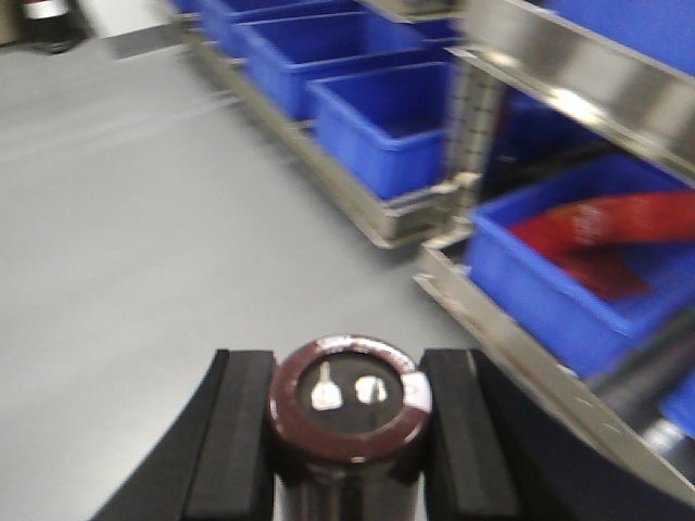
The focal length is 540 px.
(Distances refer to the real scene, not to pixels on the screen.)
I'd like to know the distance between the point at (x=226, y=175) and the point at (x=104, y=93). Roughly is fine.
I get 0.79 meters.

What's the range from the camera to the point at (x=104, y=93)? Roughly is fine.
Around 2.24 meters.

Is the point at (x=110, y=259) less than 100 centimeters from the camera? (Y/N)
N.

